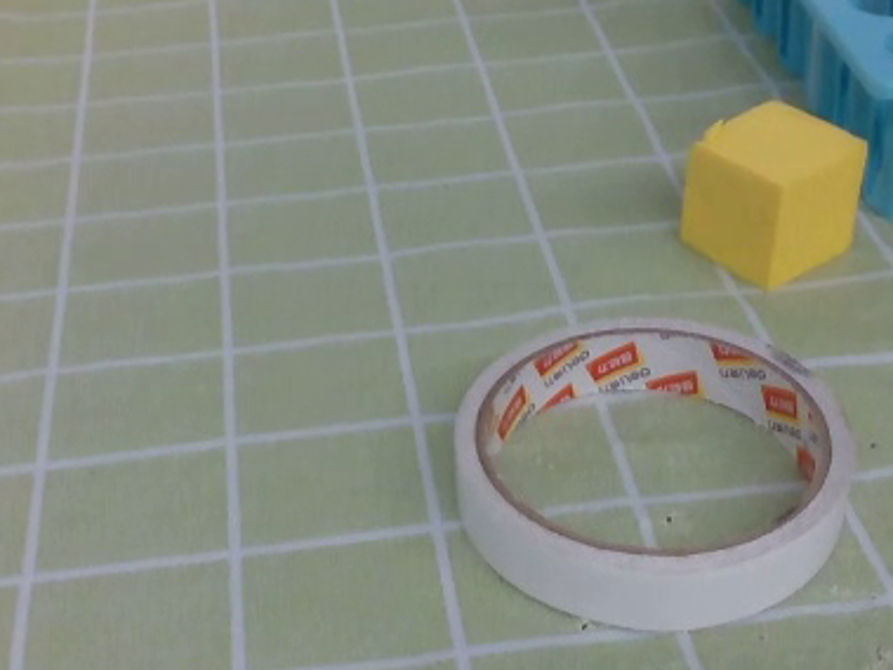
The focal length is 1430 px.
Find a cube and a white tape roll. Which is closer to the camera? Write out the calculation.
Cube: pixel (774, 173), depth ≈ 42.4 cm
White tape roll: pixel (658, 590), depth ≈ 32.8 cm
Compare the depths: 32.8 < 42.4
Closer to the camera: white tape roll
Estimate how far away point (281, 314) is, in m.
0.444
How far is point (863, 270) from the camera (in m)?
0.450
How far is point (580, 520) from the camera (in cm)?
36.5
